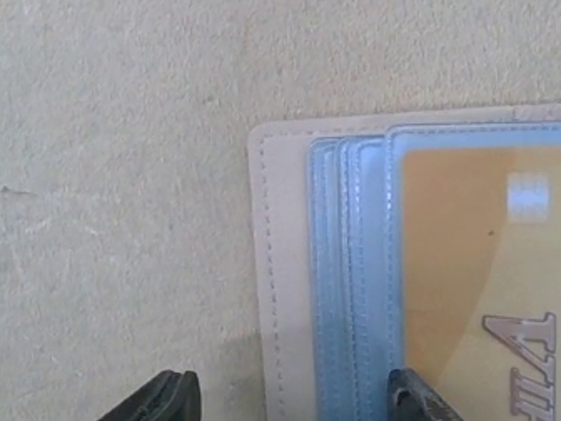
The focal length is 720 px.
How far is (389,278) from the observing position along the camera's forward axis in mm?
154

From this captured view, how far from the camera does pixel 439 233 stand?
0.150 metres

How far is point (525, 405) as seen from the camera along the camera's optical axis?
0.148 m

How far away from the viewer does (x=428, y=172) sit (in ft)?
0.490

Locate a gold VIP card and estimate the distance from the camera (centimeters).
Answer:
(528, 311), 14.7 centimeters

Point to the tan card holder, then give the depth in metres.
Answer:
[480,134], 0.149 metres

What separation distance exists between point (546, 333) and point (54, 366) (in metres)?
0.112

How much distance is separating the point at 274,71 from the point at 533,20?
58 mm

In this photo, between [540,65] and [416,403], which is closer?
[416,403]

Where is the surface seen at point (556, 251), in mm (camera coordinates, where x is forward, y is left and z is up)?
(146, -58, -9)

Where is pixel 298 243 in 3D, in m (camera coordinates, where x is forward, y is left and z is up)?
(0.164, -0.004, -0.008)

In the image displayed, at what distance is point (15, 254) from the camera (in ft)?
0.558

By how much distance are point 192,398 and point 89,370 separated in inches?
1.73

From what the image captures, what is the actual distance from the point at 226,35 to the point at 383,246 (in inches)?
2.30

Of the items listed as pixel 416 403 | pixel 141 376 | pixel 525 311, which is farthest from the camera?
pixel 141 376

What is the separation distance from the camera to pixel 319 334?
0.162 meters

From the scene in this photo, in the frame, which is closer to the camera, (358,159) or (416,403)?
(416,403)

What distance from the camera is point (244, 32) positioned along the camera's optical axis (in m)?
0.164

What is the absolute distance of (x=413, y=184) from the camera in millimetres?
150
